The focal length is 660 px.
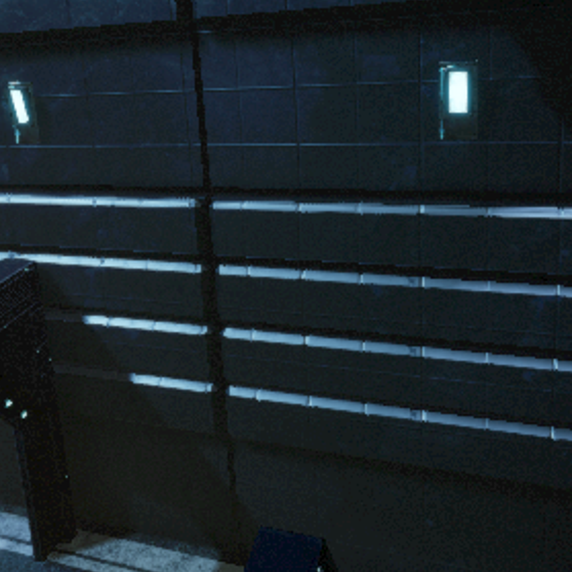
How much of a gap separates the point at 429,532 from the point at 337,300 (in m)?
3.68

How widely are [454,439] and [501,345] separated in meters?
1.48

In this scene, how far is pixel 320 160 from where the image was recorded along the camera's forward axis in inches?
328

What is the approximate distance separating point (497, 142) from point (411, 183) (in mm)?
1088

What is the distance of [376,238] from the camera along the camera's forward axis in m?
8.37

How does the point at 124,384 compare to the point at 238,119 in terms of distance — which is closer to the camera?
the point at 238,119

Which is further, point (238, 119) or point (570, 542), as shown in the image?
point (570, 542)

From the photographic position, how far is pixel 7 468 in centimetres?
1201

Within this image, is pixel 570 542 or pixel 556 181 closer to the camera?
pixel 556 181

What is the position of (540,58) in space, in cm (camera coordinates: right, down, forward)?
(279, -255, 727)

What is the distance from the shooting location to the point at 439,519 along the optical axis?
33.1ft

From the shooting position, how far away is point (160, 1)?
7694 mm

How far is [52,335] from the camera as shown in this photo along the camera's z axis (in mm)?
10276

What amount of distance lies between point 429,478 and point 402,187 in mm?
4125

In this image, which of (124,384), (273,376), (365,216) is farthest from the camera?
(124,384)

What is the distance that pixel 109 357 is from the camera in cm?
1017

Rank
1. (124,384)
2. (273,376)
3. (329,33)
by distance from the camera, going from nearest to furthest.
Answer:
(329,33) < (273,376) < (124,384)

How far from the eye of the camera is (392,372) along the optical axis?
29.8 feet

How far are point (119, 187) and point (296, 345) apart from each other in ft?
11.1

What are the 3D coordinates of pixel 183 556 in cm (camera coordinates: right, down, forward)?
(-172, 419, 1136)

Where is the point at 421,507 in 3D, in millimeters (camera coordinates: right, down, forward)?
(1789, 2925, 10094)

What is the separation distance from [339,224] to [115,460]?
5.76 metres

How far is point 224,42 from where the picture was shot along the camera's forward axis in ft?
26.1
